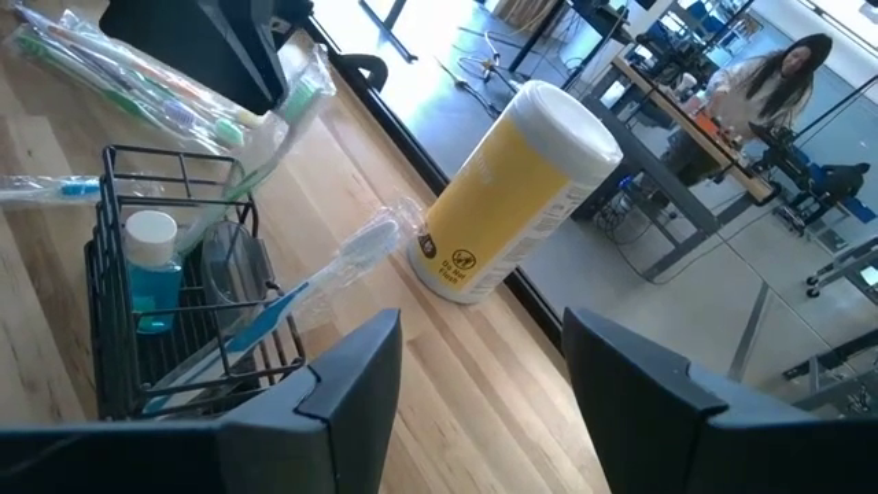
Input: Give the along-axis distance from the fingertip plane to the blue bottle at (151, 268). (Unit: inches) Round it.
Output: Around 4 inches.
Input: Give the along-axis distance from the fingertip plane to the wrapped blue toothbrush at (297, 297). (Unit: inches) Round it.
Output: Around 4 inches.
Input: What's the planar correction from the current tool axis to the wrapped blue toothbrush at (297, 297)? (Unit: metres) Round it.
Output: Left 0.09 metres and down 0.05 metres.
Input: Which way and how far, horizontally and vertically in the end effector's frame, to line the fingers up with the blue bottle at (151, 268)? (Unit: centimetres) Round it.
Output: Left 17 centimetres and down 4 centimetres.
